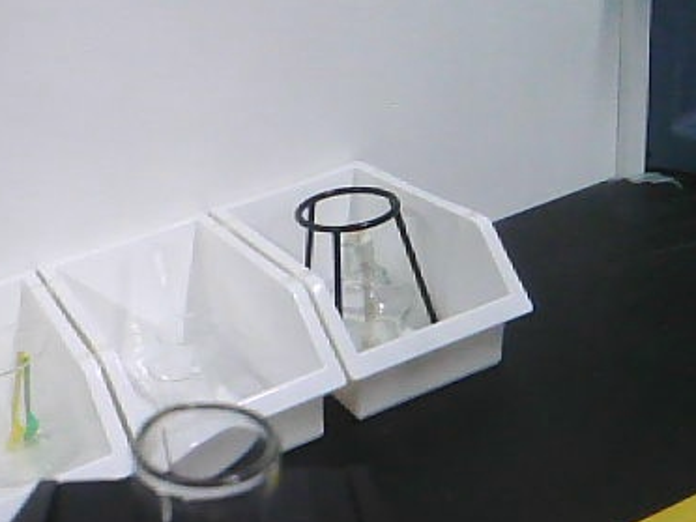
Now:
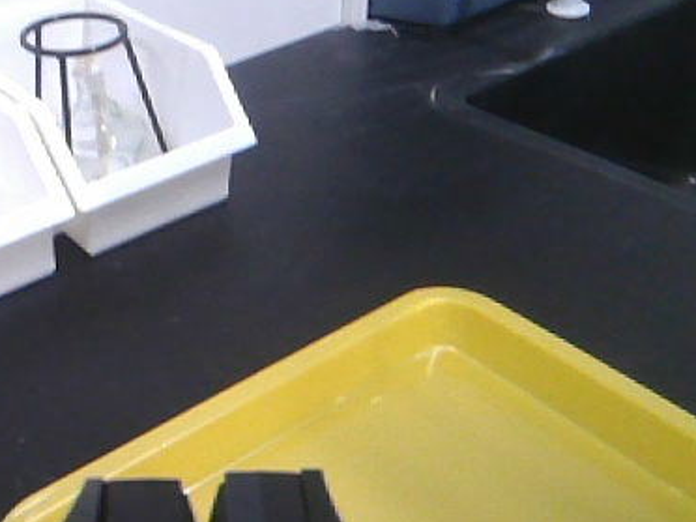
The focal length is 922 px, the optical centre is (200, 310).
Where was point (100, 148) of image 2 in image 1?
[367, 313]
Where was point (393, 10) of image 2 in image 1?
[676, 163]
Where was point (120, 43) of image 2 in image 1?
[392, 217]
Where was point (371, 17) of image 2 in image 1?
[650, 170]
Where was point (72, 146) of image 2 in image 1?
[342, 314]
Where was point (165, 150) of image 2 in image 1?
[434, 316]
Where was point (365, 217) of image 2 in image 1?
[657, 390]
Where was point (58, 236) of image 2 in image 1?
[327, 399]
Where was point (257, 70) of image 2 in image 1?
[526, 228]
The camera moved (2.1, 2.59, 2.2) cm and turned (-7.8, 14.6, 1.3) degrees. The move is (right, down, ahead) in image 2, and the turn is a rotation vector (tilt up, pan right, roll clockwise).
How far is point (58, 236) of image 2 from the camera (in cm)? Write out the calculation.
Same point in image 1: (327, 399)
Lens distortion: small
Corrected for the turn = (327, 399) rotated by (7.8, -14.6, -1.3) degrees = (91, 272)
Parallax in y = 272 - 236 = 36 px
Pixels from centre = 272 - 310 = -38 px
Depth = (focal length * move down - pixels from centre * move ahead) / parallax = (922 * 2.59 - (-38) * 2.2) / 36 = (2387.98 - (-83.6)) / 36 = 2471.58 / 36 = 68.7 cm
